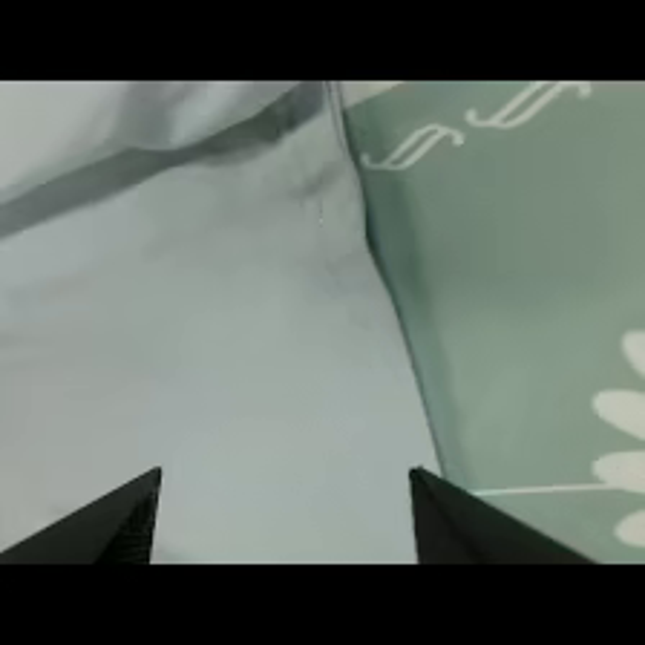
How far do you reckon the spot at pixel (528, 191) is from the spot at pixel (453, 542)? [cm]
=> Roughly 11 cm.
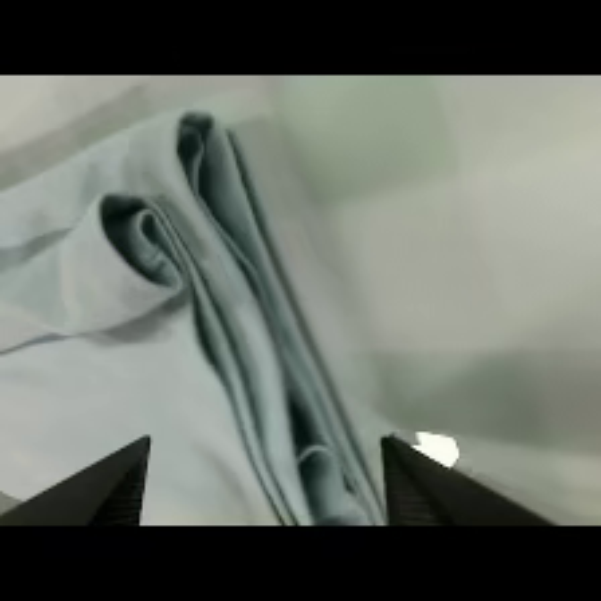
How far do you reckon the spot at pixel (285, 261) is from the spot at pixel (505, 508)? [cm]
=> Roughly 9 cm.
